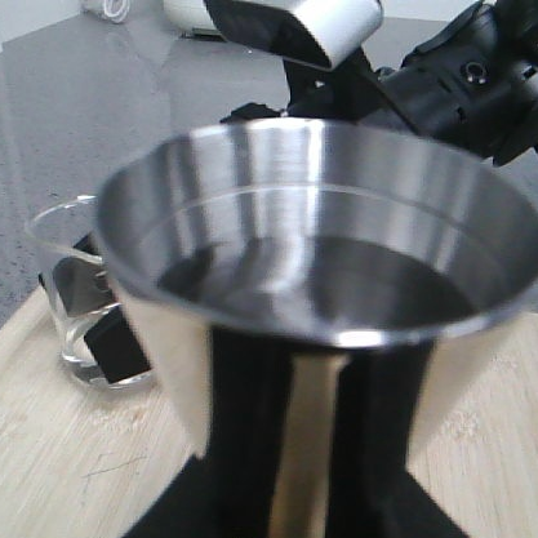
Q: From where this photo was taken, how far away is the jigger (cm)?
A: 9.0
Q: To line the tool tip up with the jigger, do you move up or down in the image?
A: up
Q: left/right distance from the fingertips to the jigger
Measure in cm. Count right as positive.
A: 0.4
